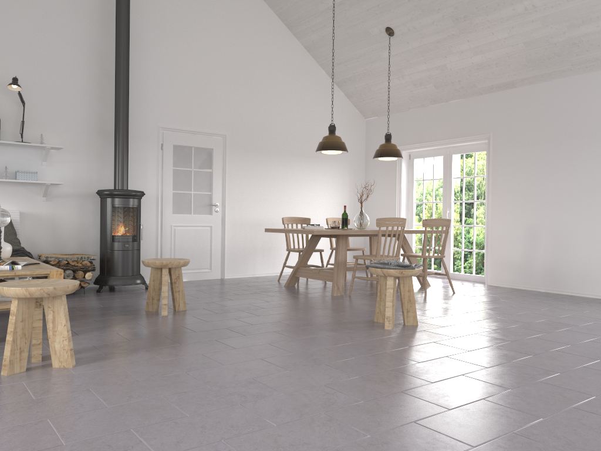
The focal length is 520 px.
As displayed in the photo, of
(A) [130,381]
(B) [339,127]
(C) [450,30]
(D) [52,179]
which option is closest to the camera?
(A) [130,381]

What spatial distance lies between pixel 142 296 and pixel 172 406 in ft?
11.6

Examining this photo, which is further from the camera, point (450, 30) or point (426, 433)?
point (450, 30)

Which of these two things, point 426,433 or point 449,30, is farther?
point 449,30

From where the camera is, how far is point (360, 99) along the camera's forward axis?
28.6 ft

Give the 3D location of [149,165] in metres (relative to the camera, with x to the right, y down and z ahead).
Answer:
(-1.97, -0.79, 6.82)

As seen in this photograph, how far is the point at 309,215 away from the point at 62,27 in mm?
4307

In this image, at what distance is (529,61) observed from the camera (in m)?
6.39

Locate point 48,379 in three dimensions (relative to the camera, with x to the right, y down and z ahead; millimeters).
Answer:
(-1332, 811, 2751)

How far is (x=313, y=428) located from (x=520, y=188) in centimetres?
560

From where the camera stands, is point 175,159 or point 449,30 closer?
point 449,30

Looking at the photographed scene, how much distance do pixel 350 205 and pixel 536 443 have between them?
7.02 m

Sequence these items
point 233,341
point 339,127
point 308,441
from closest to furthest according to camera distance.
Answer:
1. point 308,441
2. point 233,341
3. point 339,127

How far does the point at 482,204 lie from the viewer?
750cm

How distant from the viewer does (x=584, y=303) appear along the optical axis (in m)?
5.63

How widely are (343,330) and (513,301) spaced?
2.58m

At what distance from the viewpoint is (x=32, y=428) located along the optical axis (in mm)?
2107

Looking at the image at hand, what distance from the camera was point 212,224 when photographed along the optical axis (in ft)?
24.2

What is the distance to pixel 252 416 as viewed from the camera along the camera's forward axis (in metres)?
2.27

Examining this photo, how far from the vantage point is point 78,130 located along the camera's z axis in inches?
247

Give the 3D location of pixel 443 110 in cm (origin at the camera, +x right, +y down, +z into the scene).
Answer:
(214, -173, 779)

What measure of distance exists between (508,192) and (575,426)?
203 inches

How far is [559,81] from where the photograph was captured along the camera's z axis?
21.0 ft
